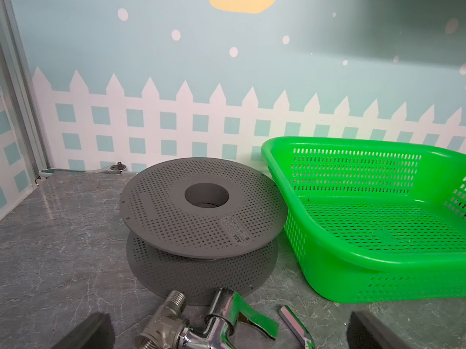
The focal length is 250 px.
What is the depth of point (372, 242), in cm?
36.4
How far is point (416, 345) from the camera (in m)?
0.240
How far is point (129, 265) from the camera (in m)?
0.287
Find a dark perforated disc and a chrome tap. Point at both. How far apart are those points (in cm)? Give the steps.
Dark perforated disc: pixel (167, 272), depth ≈ 28.3 cm
Chrome tap: pixel (167, 333), depth ≈ 20.6 cm
Offset across the image ≈ 3.0 cm
Depth offset = 28.3 - 20.6 = 7.7 cm
Total distance = √(offset across the image² + depth offset²) = √(3.0² + 7.7²) = 8.3 cm
